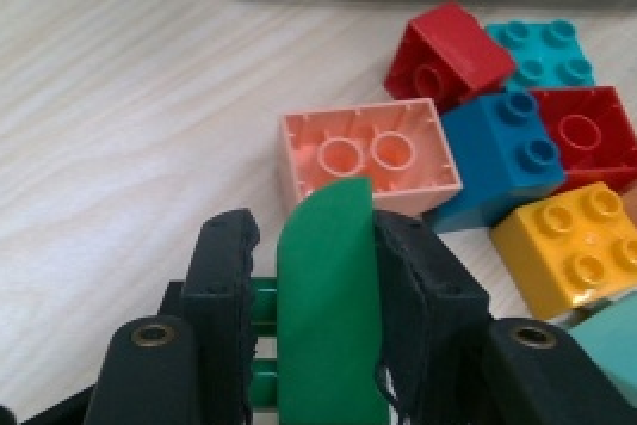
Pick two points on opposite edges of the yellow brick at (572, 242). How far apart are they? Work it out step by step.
Actual span ~ 3.1 cm
Edge pixels: (555, 196), (594, 298)
Apparent span = sqrt((594 - 555)**2 + (298 - 196)**2) = 109 px
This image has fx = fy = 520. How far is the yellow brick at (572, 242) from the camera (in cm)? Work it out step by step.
Depth = focal length * actual span / apparent span = 520 * 3.1 / 109 = 14.8 cm
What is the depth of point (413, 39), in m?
0.168
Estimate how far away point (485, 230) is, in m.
0.169
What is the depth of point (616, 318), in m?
0.143
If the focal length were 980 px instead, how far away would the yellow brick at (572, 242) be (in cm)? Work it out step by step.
Depth = focal length * actual span / apparent span = 980 * 3.1 / 109 = 27.9 cm
